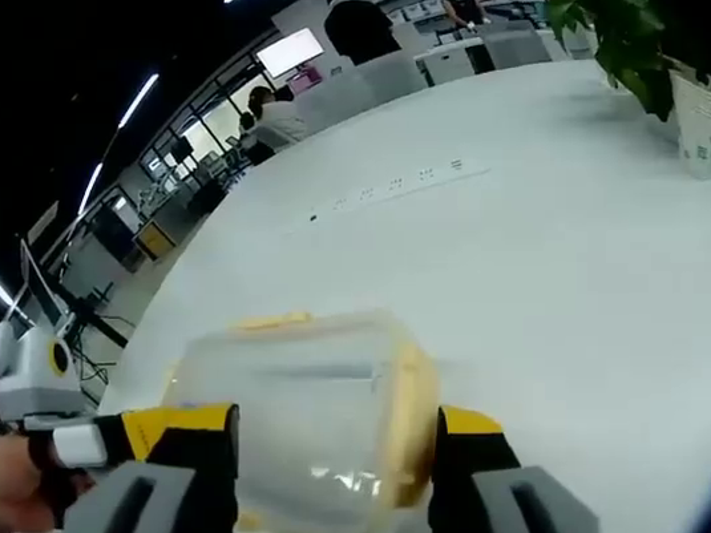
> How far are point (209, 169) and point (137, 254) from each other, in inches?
101.3 in
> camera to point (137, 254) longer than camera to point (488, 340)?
yes
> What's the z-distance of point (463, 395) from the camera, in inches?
5.7 in
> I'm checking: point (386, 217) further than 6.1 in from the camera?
yes
